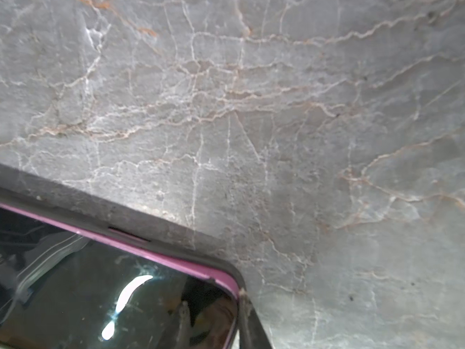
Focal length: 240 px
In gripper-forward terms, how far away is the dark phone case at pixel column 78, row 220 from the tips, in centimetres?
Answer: 2.1
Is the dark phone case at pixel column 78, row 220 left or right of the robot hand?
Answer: left
